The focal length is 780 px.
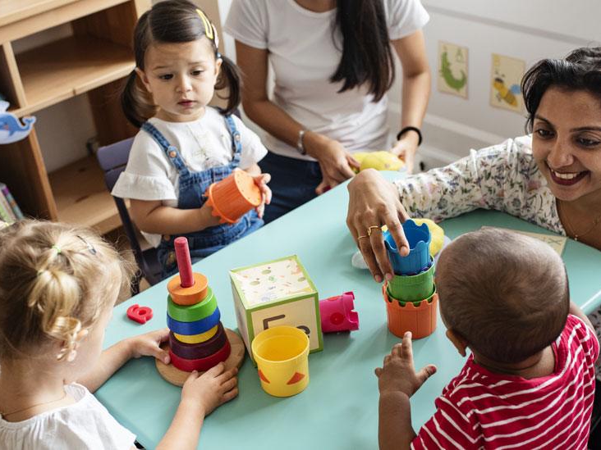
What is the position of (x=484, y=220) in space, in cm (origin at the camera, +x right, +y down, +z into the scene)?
(40, -1, 171)

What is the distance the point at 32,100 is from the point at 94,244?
153 cm

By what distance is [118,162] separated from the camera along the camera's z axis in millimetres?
2120

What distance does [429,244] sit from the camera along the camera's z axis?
147 centimetres

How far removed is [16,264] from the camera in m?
1.17

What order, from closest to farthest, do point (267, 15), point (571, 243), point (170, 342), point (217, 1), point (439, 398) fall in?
point (439, 398), point (170, 342), point (571, 243), point (267, 15), point (217, 1)

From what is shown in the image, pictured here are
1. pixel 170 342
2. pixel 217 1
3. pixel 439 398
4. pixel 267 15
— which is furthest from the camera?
pixel 217 1

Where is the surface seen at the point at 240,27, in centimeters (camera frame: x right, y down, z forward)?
(-17, -58, 227)

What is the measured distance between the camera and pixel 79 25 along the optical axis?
10.2 feet

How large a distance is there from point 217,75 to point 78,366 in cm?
93

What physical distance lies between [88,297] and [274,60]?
1.33m

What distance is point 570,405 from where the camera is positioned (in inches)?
45.2

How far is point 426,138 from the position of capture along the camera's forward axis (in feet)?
11.1

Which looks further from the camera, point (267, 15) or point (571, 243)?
point (267, 15)

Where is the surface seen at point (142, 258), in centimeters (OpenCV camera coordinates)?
(-44, 9, 220)

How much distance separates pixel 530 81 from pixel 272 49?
947mm

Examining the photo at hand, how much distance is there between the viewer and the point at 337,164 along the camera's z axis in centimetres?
218

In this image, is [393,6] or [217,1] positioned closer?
[393,6]

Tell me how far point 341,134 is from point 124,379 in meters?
1.25

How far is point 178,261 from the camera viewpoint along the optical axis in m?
1.28

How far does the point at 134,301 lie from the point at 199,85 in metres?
0.59

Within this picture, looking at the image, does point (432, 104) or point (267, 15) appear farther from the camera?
point (432, 104)

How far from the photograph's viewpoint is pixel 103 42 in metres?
3.02
